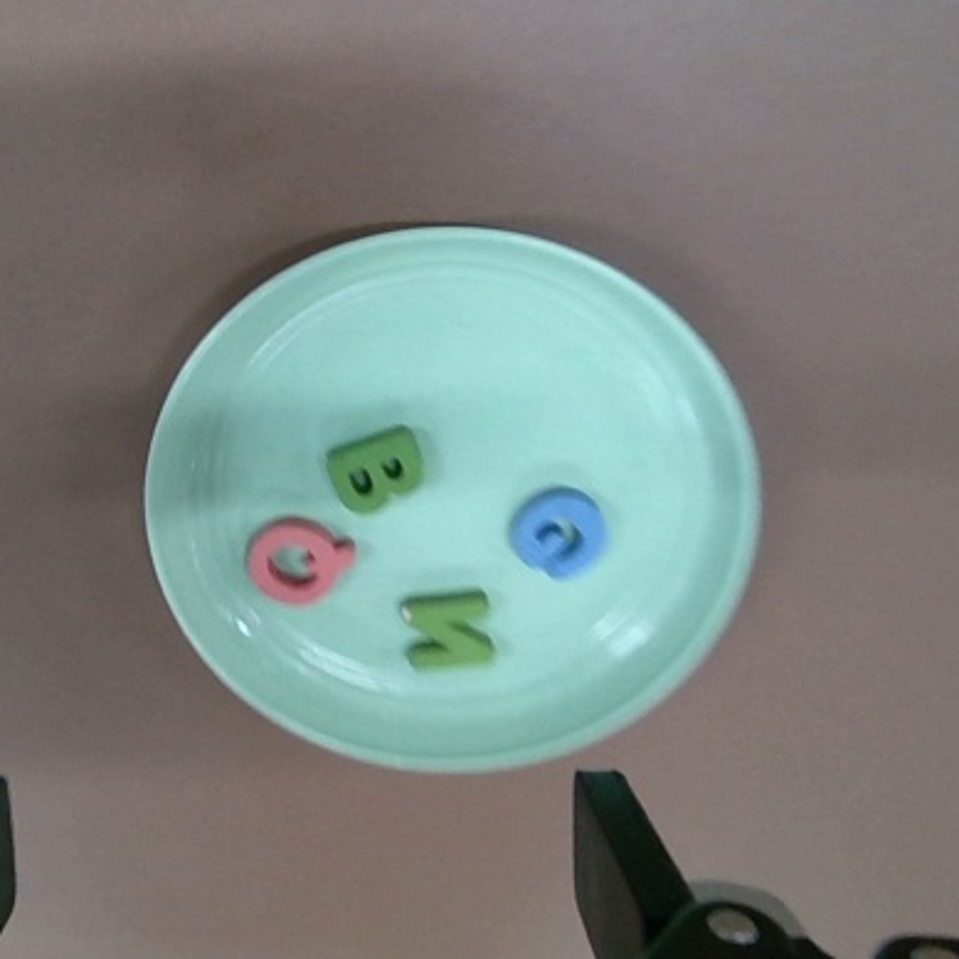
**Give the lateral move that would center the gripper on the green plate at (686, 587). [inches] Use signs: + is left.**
-4.9

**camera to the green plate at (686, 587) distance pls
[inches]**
12.8

